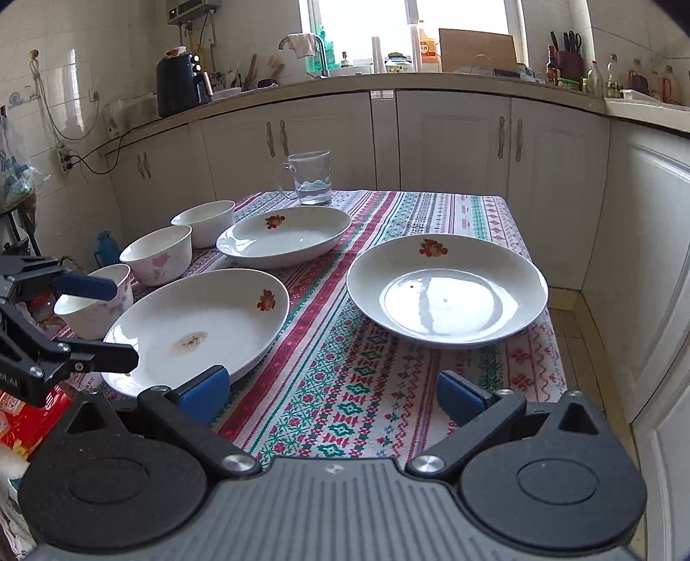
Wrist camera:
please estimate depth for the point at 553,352 ~0.213 m
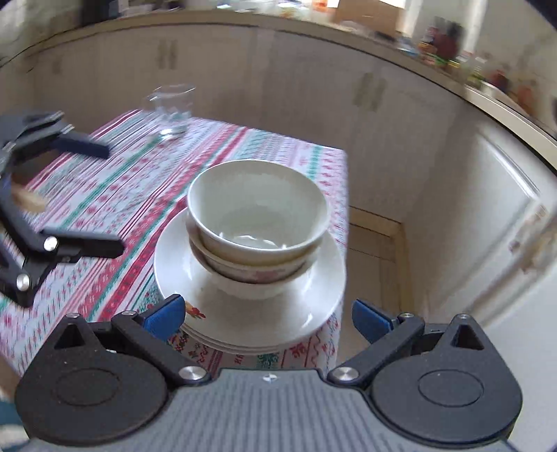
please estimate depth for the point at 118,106 ~1.043 m
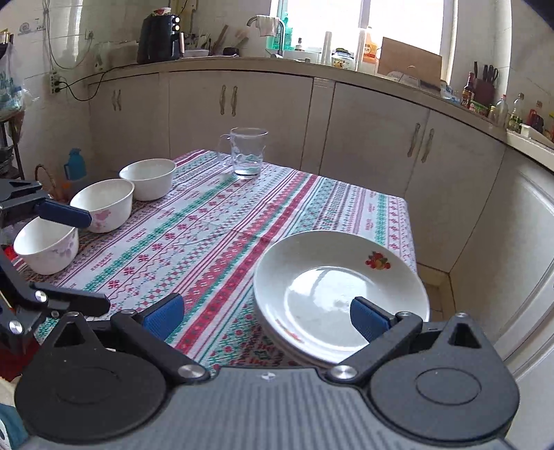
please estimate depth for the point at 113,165 ~1.575 m
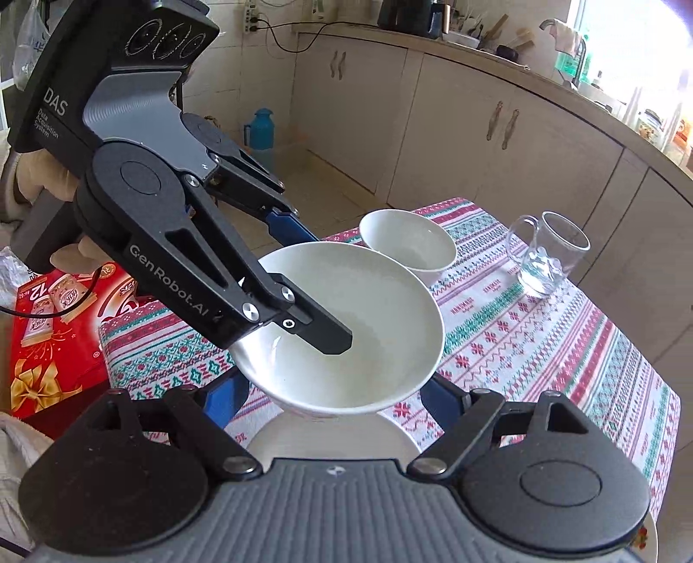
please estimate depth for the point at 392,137 ~1.181 m
